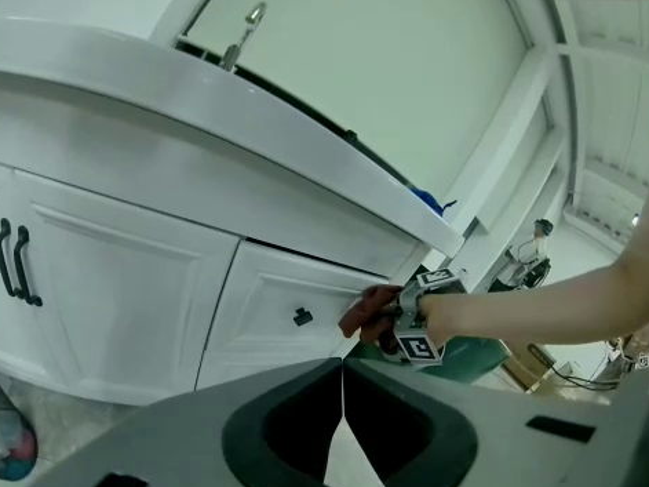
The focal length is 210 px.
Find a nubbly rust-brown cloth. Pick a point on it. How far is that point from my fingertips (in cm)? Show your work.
Where the fingertips would meet: pixel (350, 356), depth ≈ 11.0 cm
Nubbly rust-brown cloth: pixel (365, 317), depth ≈ 38.1 cm
Ahead = object depth − fingertip depth = 38.1 − 11.0 = 27.1 cm
Right of the fingertips ≈ 4.8 cm
Down from the fingertips ≈ 5.4 cm
Distance = √(ahead² + right² + down²) = √(27.1² + 4.8² + 5.4²) = 28.0 cm
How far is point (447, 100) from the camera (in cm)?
78.3
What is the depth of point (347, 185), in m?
0.202
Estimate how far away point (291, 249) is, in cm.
27.2
